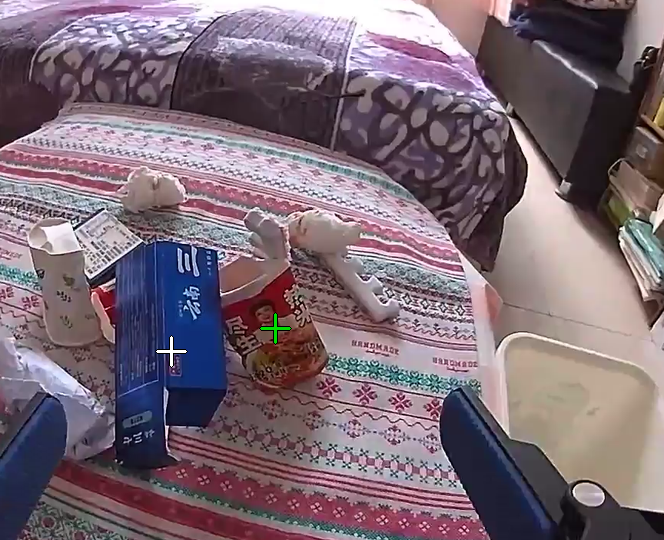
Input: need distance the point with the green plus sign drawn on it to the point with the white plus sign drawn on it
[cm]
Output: 7.5 cm
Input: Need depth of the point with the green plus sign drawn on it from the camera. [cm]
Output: 31.4 cm
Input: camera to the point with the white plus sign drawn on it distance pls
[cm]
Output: 26.4 cm
